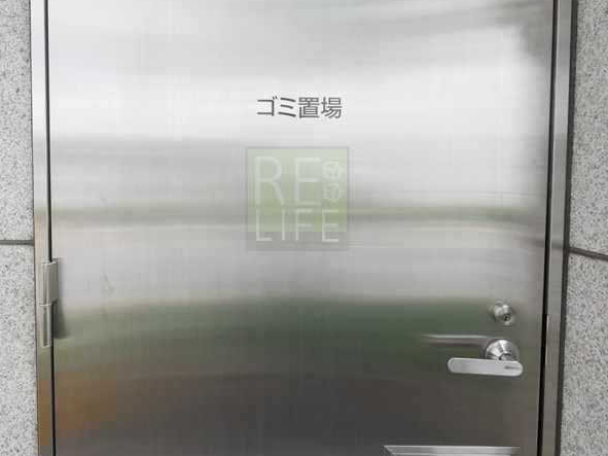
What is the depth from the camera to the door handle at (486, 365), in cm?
69.3
